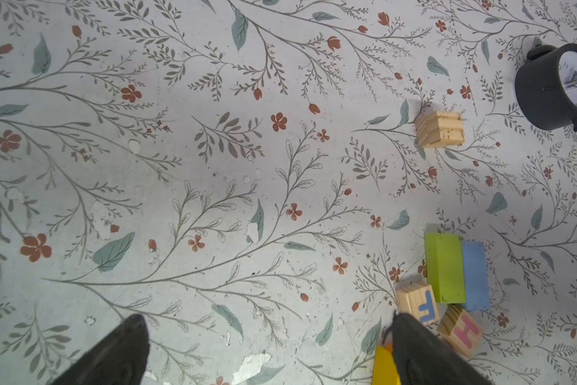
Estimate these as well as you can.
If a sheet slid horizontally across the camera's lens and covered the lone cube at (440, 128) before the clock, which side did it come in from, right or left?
left
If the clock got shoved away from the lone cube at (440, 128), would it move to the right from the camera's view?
yes
